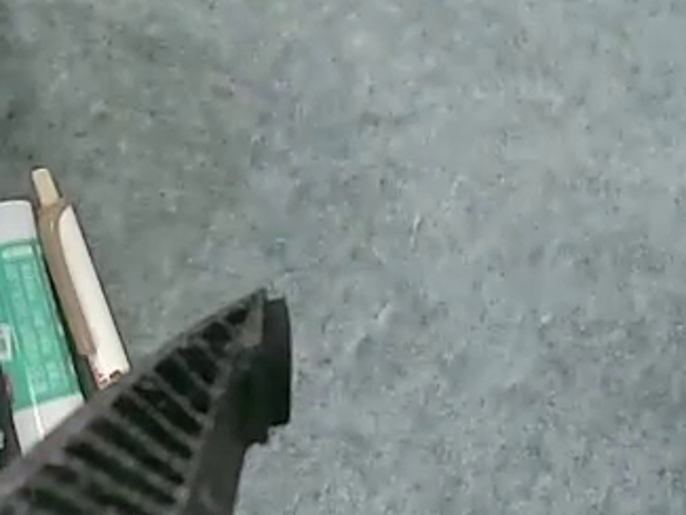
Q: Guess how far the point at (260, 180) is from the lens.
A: 11.8 in
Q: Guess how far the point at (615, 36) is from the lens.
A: 12.5 in
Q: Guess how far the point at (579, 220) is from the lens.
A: 12.1 in
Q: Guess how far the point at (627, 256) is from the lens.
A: 12.1 in
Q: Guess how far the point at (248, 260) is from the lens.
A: 11.6 in
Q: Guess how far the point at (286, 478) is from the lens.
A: 11.4 in
